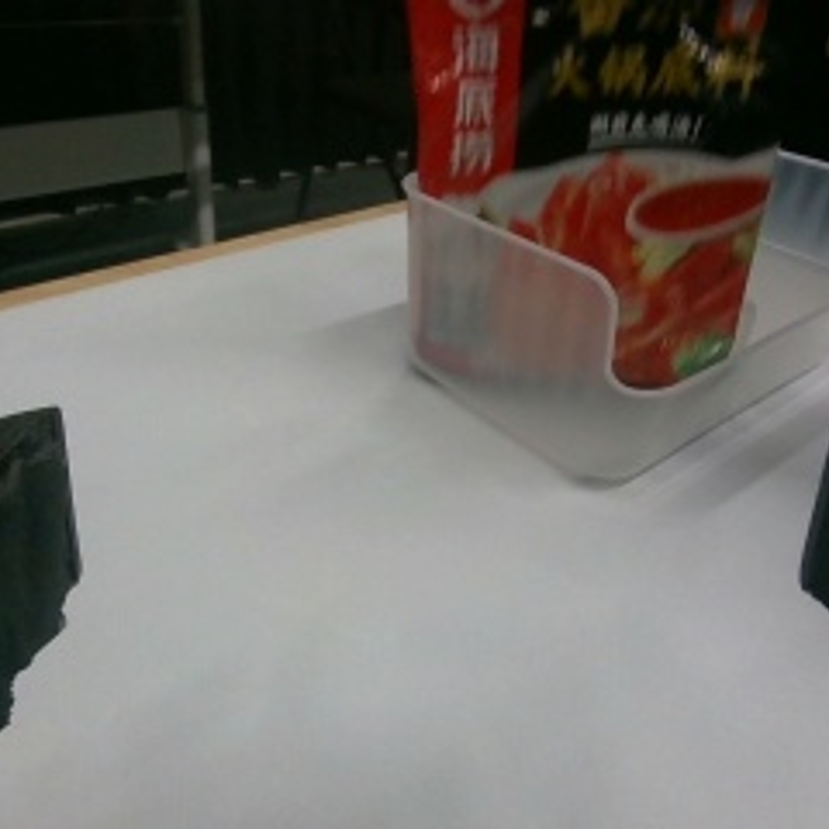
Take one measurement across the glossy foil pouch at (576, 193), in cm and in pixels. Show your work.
Physical size ≈ 13.2 cm
Edges: (430, 193), (765, 193)
Size in pixels = 765 - 430 = 335 px
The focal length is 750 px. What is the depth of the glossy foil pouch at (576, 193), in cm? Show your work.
Distance from the camera = focal length · physical size / size in pixels = 750 · 13.2 / 335 = 29.6 cm
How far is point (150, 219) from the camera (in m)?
2.242
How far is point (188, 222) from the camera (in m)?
2.243
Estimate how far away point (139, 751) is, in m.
0.202
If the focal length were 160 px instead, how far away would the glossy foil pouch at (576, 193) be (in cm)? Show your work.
Distance from the camera = focal length · physical size / size in pixels = 160 · 13.2 / 335 = 6.3 cm
